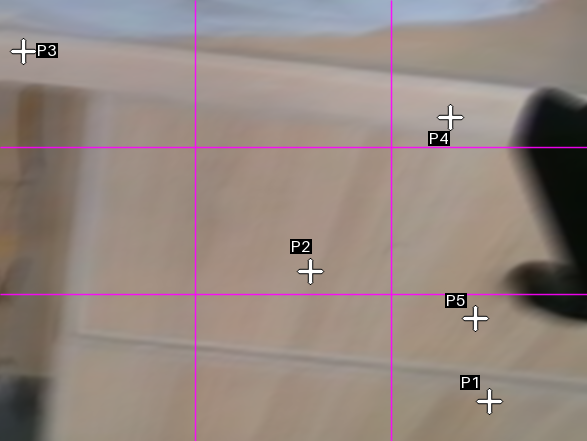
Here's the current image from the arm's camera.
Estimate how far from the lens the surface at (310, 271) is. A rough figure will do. The surface at (310, 271) sits about 36 cm away.
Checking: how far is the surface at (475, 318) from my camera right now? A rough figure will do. Close to 40 cm.
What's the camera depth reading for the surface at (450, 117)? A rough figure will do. Looks like 30 cm.
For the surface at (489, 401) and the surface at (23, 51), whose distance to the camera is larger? The surface at (489, 401) lies farther out.
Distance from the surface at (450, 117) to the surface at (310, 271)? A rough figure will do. It comes to 9 cm.
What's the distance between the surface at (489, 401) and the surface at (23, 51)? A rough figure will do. Close to 28 cm.
